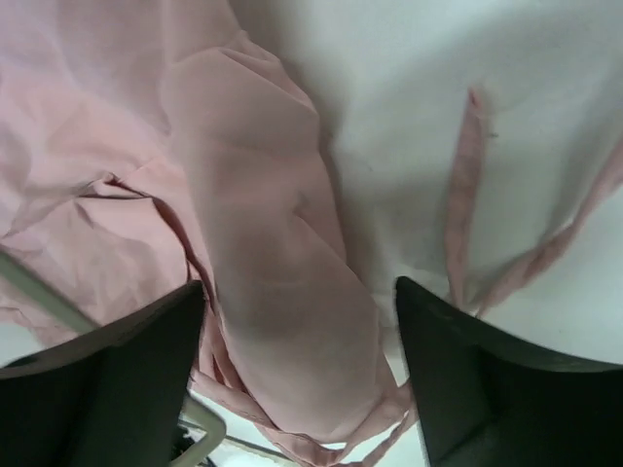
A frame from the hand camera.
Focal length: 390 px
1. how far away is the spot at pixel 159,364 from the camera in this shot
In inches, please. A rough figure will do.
4 in.
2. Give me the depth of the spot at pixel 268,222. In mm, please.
137 mm.
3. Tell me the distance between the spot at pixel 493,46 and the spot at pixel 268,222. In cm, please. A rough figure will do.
9 cm.
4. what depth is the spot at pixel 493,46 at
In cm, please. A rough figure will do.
10 cm.
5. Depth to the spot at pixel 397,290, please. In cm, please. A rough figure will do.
14 cm.
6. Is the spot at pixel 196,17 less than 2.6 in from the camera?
Nope.
